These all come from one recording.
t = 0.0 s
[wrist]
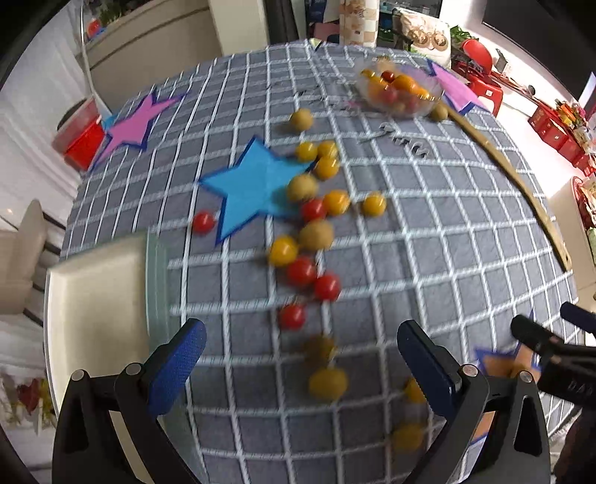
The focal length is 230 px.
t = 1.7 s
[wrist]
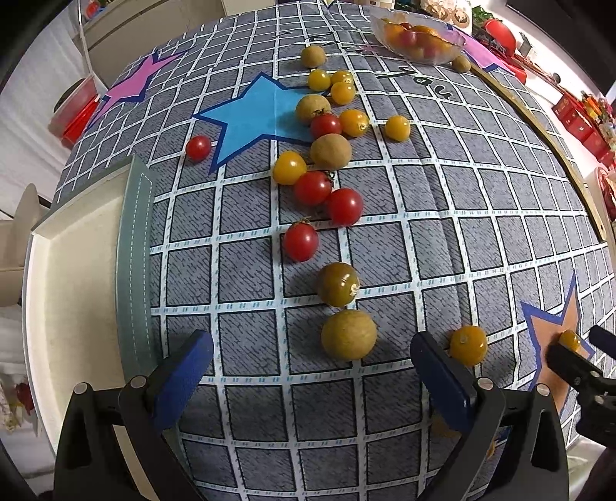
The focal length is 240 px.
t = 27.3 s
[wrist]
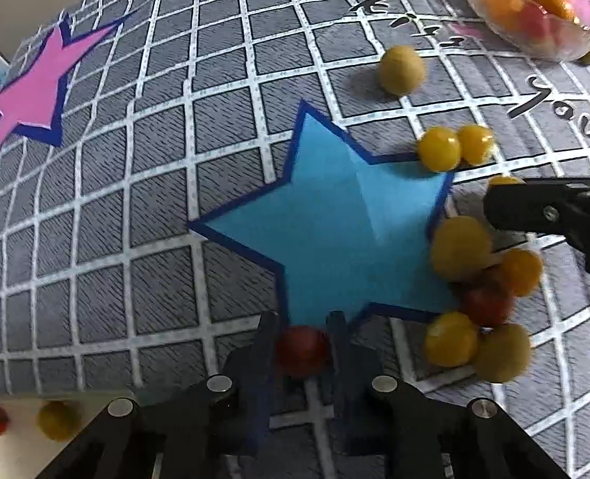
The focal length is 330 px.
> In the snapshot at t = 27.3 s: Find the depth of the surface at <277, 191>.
15.1 cm.
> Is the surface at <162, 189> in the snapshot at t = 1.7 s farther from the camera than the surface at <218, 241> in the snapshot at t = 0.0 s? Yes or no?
No.
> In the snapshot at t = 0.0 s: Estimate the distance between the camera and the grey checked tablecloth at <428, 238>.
18.5 cm.
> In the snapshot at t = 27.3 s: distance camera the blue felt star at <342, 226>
14.3 cm.
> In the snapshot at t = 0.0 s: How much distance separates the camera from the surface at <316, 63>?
31.7 cm.
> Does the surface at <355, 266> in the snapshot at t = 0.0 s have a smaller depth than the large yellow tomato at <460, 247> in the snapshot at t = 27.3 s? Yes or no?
No.
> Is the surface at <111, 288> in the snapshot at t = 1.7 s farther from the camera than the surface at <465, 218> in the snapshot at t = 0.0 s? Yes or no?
No.
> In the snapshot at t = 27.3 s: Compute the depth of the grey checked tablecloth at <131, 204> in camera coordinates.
15.9 cm.
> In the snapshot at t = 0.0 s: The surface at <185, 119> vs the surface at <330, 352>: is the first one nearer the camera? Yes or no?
No.
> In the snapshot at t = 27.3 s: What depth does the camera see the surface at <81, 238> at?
15.8 cm.
